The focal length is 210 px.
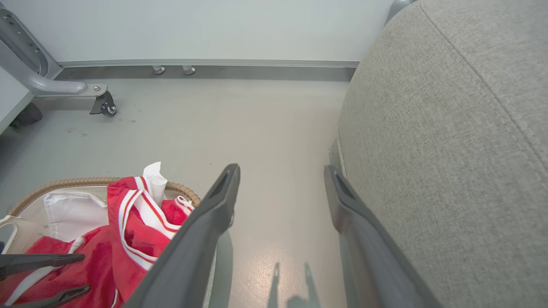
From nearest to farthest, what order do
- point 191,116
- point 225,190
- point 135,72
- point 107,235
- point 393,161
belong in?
point 225,190, point 393,161, point 107,235, point 191,116, point 135,72

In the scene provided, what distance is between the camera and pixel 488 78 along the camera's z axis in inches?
5.52

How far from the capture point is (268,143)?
0.51m

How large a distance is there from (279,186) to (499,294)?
362 millimetres

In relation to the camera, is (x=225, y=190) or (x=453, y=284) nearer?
(x=225, y=190)

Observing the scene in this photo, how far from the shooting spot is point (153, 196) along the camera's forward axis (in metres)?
0.26

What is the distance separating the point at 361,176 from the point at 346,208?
196 mm

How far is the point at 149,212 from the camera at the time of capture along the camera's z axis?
0.771 feet

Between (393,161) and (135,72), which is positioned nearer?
(393,161)

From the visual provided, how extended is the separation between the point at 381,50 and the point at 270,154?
1.016 feet

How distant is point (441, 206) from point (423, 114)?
0.07m

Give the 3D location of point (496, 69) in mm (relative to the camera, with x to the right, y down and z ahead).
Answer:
(157, -59, 139)

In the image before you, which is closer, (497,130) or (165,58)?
(497,130)

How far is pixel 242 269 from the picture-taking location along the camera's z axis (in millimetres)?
363

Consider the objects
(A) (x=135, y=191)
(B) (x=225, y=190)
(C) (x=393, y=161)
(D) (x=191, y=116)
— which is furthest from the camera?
(D) (x=191, y=116)

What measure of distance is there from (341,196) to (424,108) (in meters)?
0.14

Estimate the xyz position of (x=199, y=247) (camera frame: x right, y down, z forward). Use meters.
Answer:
(-0.023, 0.030, 0.065)

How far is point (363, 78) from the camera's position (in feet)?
0.88

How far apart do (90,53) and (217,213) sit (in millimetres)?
763

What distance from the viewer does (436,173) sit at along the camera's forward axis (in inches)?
5.84

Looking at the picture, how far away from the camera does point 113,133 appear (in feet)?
1.77

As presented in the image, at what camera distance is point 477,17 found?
0.556 ft

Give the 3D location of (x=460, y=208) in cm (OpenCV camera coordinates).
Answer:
(11.8, 3.5, 12.9)
